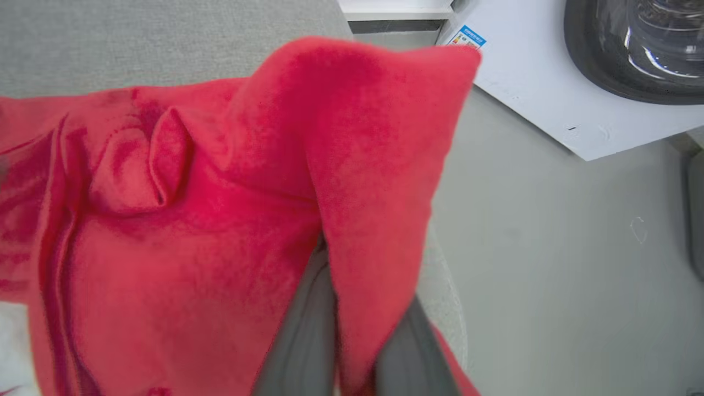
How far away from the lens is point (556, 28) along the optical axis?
0.546 m

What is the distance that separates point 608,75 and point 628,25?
86mm

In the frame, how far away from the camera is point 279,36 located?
0.193 meters

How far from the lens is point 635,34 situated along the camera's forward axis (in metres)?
0.440

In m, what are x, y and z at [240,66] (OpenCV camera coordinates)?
(-0.072, -0.083, 0.174)

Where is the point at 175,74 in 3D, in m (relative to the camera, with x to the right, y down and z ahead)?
(-0.105, -0.071, 0.157)

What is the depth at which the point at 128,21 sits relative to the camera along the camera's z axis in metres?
0.157

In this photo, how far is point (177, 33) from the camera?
0.165m

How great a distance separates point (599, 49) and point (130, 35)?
0.686 m

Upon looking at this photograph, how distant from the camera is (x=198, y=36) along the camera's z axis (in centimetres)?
16.9

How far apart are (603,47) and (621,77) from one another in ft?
0.234

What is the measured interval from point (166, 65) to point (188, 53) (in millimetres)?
15

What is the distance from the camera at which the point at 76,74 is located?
13.9cm

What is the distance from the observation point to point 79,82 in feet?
0.454

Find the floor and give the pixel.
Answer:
(549,247)
